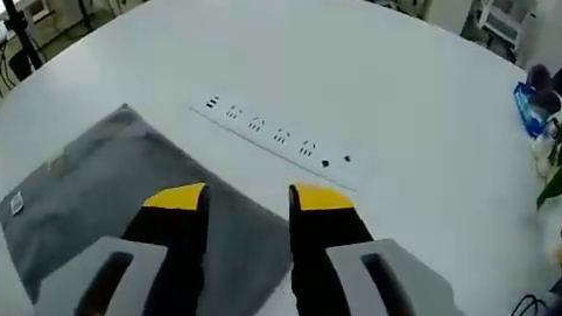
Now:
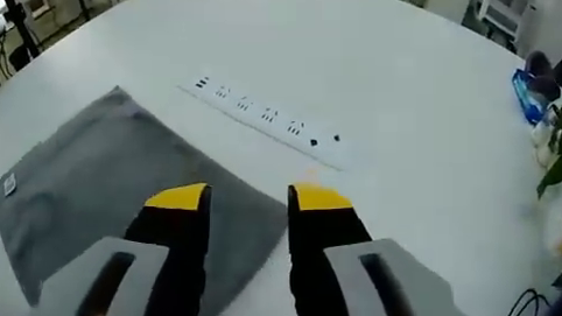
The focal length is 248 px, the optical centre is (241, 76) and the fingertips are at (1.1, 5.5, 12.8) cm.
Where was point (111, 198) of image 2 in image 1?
[122, 216]
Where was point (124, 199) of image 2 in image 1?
[130, 212]
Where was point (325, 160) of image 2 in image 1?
[337, 180]
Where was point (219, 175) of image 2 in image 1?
[233, 198]
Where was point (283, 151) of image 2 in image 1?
[296, 172]
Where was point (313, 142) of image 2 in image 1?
[324, 163]
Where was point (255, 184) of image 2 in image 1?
[269, 206]
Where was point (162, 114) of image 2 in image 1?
[173, 135]
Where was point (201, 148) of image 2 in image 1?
[214, 171]
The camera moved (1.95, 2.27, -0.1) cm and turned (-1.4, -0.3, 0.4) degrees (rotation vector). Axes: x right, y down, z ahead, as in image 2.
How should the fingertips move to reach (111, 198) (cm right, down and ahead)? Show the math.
In image 1: (122, 216)
Lens distortion: too large to triangulate
Depth ≈ 25.3 cm
Right of the camera ≈ -16.5 cm
Down from the camera ≈ 15.4 cm
Offset = (right, down, depth) - fingertips = (-16.5, 15.4, 25.3) - (1.1, 5.5, 12.8) = (-17.6, 9.9, 12.5) cm
Would closing now pinch that exact spot? no
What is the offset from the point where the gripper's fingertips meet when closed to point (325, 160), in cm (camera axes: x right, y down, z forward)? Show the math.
In image 1: (337, 180)
Lens distortion: too large to triangulate
Depth ≈ 28.9 cm
Right of the camera ≈ 10.6 cm
Down from the camera ≈ 10.6 cm
Offset = (right, down, depth) - fingertips = (10.6, 10.6, 28.9) - (1.1, 5.5, 12.8) = (9.5, 5.1, 16.1) cm
Would closing now pinch that exact spot? no
